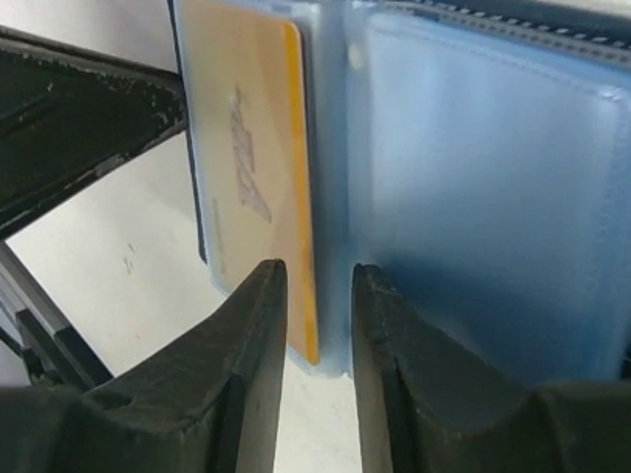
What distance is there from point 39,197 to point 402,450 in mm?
142

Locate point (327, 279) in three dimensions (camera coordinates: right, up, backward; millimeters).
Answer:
(3, -10, -158)

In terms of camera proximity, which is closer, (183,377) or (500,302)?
(183,377)

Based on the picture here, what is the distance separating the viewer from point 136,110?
183 mm

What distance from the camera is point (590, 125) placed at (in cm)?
9.0

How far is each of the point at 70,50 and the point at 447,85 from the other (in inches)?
4.45

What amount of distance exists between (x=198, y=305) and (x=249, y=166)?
0.111m

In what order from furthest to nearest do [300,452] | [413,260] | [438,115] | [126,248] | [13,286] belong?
[13,286], [126,248], [300,452], [413,260], [438,115]

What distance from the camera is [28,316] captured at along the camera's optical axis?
1.710 feet

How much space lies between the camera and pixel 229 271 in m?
0.198

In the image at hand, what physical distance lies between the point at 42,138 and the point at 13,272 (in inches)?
16.01

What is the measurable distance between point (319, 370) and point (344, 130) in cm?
6.5

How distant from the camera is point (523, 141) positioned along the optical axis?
0.101 m

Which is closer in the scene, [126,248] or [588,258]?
[588,258]

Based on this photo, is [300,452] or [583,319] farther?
[300,452]

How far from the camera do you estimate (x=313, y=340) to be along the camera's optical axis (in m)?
0.168

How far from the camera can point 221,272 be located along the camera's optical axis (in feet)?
0.666

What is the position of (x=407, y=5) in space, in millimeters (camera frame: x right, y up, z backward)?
(17, 43, -121)

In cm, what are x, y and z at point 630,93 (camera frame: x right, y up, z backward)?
(4.1, 1.8, -8.4)

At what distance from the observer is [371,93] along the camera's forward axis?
0.127m

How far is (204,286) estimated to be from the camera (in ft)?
0.819

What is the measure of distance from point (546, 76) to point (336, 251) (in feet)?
0.233

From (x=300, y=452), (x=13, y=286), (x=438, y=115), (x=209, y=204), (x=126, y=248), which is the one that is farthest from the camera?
(x=13, y=286)
